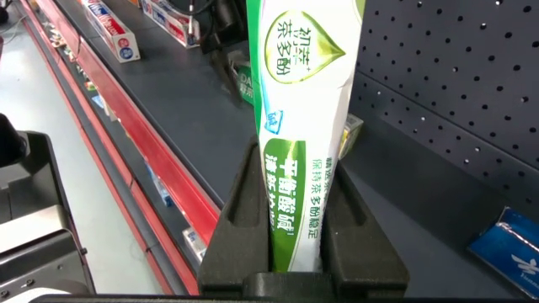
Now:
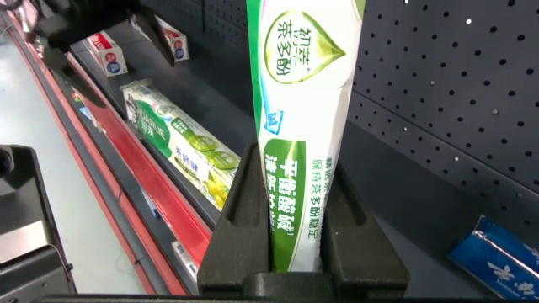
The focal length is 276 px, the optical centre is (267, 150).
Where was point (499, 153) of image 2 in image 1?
[526, 143]
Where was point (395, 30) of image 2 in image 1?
[416, 14]
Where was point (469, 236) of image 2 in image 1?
[492, 228]
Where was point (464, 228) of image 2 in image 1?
[486, 220]
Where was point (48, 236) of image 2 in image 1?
[63, 220]
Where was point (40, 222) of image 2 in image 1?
[55, 207]
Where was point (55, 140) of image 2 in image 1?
[68, 129]
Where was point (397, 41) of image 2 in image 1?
[418, 25]
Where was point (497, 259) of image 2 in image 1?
[522, 252]
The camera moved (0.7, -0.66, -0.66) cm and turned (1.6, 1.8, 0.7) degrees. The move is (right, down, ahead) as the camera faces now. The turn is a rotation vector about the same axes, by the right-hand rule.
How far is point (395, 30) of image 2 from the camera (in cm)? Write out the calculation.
Match in image 1: (416, 14)
Lens distortion: small
Without the rotation = (416, 14) rotated by (-1.6, -1.8, -0.7) degrees = (402, 24)
Disparity in x = 402 - 395 = 7 px, too small to triangulate
Depth by eye ≈ 34.8 cm
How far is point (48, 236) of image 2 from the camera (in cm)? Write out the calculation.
Match in image 1: (63, 220)
Lens distortion: small
Without the rotation = (63, 220) rotated by (-1.6, -1.8, -0.7) degrees = (49, 233)
Disparity in y = 233 - 236 = -3 px, too small to triangulate
Depth by eye ≈ 40.1 cm
